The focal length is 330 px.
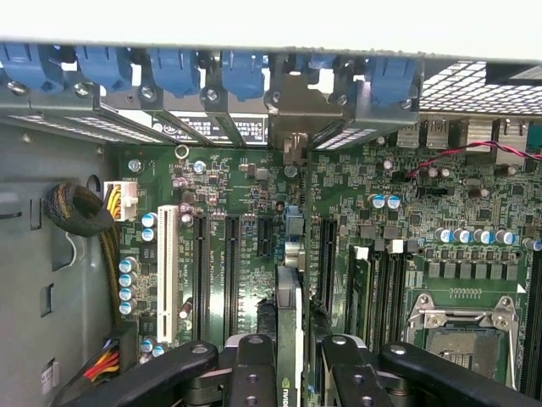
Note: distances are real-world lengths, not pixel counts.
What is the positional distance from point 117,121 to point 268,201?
0.11m

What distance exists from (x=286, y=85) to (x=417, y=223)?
6.07 inches

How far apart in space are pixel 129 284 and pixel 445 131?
0.713 ft

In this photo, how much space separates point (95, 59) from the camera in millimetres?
90

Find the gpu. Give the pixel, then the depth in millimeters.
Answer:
(288, 319), 130 millimeters

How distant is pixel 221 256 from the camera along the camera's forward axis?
218mm

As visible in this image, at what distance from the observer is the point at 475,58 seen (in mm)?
65

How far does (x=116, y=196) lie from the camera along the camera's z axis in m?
0.19

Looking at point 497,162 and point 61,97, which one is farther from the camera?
point 497,162

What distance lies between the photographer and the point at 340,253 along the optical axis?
21.8 cm

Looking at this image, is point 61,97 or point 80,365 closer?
point 61,97

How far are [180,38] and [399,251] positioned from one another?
6.97 inches

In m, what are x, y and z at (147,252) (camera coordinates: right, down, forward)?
(-0.079, 0.029, 0.215)

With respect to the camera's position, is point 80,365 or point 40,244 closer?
point 40,244

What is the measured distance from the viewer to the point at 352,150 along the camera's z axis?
0.701ft

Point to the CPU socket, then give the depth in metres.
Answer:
(461,335), 0.222 metres

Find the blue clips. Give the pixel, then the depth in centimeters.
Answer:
[178, 68], 9.0 centimeters

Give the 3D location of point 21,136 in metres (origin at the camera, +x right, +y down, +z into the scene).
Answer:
(-0.104, -0.030, 0.137)

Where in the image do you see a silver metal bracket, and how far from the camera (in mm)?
(297, 110), 104 mm

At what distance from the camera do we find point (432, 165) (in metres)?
0.21

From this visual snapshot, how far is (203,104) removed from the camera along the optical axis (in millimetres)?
105
